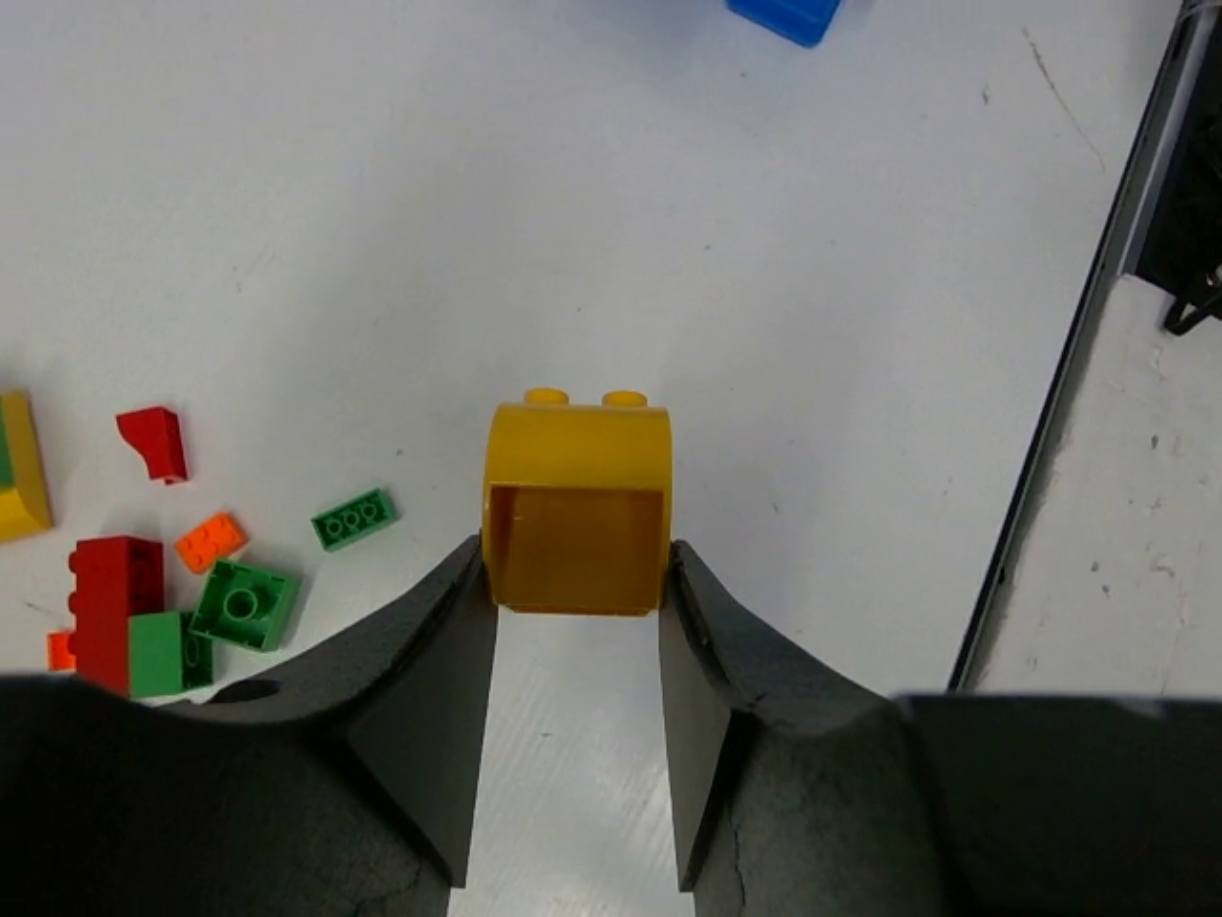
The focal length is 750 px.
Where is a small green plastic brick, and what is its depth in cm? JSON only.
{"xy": [367, 514], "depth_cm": 33.2}
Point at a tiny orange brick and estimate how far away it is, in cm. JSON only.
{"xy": [214, 539], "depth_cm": 31.7}
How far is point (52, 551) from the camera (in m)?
0.316
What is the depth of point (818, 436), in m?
0.369
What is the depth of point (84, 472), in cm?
32.4
